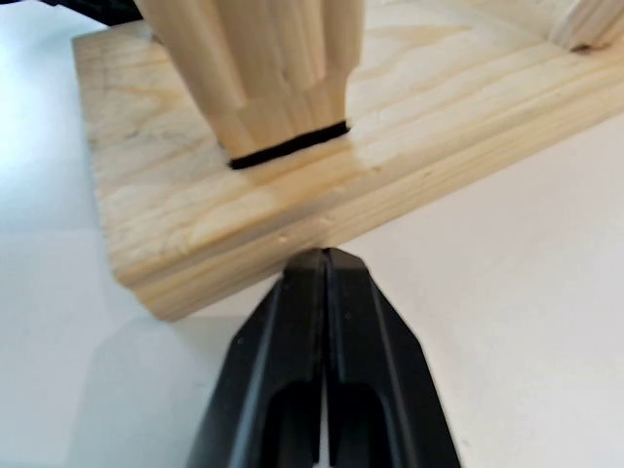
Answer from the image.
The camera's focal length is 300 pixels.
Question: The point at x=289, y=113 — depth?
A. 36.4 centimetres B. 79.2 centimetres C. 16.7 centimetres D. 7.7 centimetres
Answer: D. 7.7 centimetres

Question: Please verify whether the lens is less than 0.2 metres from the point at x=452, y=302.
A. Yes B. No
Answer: A. Yes

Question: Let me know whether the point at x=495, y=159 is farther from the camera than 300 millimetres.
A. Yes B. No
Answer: B. No

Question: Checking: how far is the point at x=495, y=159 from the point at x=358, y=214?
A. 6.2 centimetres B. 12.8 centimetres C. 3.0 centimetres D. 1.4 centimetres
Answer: A. 6.2 centimetres

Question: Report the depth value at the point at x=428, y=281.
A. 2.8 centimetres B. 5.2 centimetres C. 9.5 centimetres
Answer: C. 9.5 centimetres

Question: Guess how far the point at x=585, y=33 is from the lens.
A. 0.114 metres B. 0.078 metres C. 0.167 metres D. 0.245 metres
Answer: A. 0.114 metres

